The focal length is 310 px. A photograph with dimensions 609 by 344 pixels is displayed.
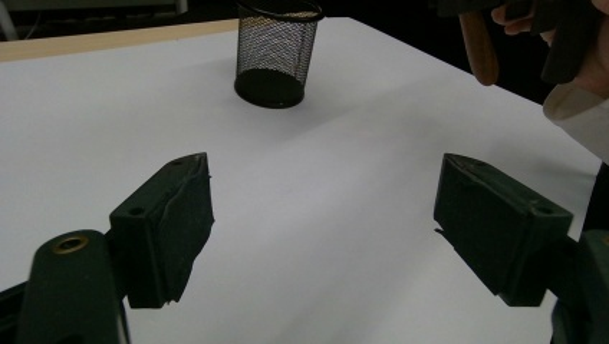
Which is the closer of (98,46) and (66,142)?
(66,142)

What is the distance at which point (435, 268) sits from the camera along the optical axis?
229 mm

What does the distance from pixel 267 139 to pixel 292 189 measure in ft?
0.223

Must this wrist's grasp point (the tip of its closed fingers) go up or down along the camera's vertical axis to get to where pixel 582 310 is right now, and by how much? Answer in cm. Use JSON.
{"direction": "down", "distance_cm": 2.6}

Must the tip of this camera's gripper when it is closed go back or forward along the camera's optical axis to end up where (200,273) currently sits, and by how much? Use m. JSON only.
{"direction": "forward", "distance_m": 0.081}

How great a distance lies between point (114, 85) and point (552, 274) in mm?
374

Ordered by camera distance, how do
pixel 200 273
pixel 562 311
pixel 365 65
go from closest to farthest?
pixel 562 311, pixel 200 273, pixel 365 65

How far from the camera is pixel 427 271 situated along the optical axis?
22.6 centimetres

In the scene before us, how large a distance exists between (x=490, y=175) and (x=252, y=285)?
0.154m

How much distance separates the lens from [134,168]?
0.801 feet

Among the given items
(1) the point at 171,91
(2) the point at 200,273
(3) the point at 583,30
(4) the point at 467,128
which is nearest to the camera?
(2) the point at 200,273

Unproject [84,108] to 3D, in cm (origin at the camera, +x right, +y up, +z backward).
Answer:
(-20.3, 5.9, -28.5)

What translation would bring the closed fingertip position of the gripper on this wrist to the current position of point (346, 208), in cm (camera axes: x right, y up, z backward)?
(2.5, -2.8, -14.5)

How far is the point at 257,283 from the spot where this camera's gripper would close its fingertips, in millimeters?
115

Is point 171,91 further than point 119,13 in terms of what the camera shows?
No

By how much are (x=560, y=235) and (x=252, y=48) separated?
29.7cm

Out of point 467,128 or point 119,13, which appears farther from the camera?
point 119,13

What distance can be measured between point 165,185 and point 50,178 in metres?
0.204

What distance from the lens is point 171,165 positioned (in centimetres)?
9.2

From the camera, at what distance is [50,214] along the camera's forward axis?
0.661ft

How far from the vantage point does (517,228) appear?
0.072 metres

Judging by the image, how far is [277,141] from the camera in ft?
1.000

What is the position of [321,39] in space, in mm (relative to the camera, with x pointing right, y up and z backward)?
(28, 227, -532)

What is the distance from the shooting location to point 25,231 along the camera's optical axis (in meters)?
0.190

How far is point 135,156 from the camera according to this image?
0.253 meters

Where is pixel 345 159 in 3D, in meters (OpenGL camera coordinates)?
(0.040, 0.012, -0.304)

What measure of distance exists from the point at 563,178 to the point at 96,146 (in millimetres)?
483
